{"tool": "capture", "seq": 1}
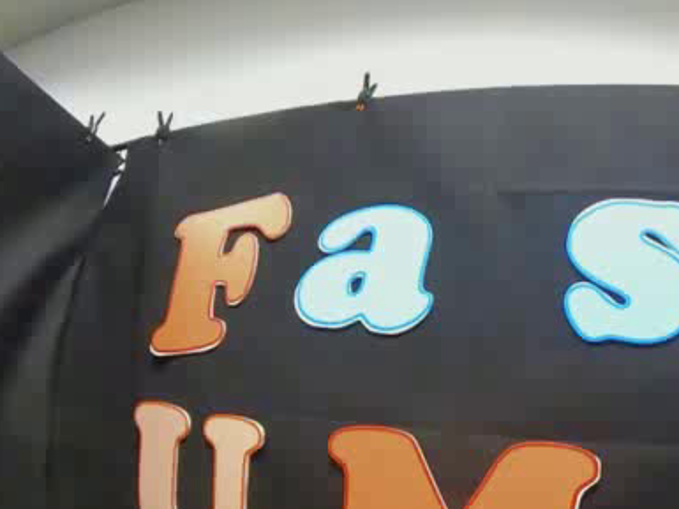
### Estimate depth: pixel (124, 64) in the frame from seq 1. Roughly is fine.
201 cm

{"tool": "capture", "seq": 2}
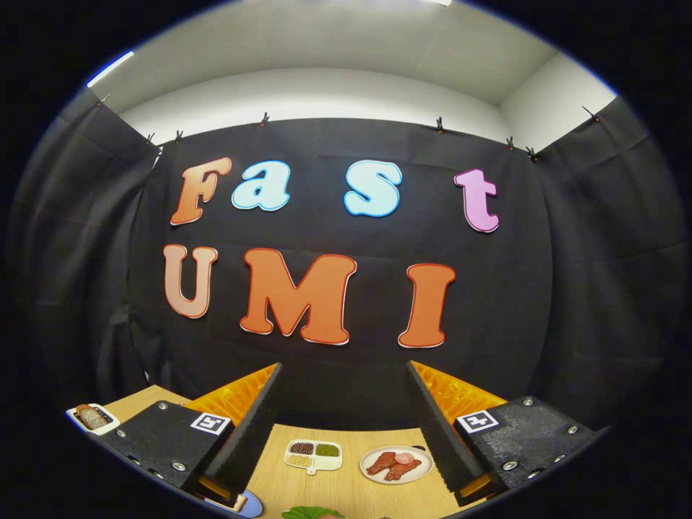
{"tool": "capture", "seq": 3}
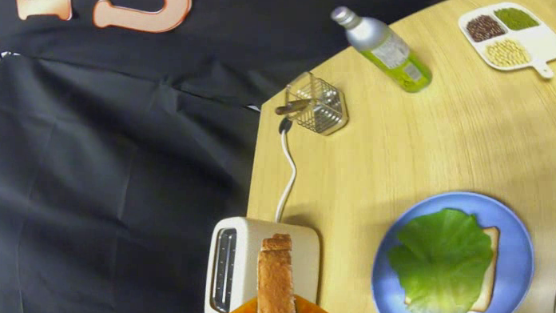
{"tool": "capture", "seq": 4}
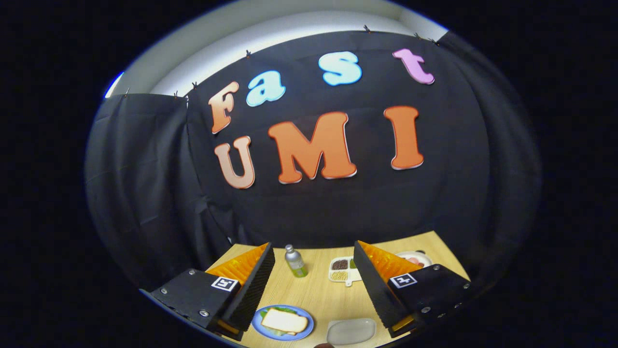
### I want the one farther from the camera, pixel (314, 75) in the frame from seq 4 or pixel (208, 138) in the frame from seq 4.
pixel (208, 138) in the frame from seq 4

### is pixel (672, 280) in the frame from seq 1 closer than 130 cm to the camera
yes

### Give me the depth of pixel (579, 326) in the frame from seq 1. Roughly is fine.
66 cm

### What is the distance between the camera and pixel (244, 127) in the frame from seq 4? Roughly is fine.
71 cm

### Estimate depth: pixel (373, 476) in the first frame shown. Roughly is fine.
68 cm

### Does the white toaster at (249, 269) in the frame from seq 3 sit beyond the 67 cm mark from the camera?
no

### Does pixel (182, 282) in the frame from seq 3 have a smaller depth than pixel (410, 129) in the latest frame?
no

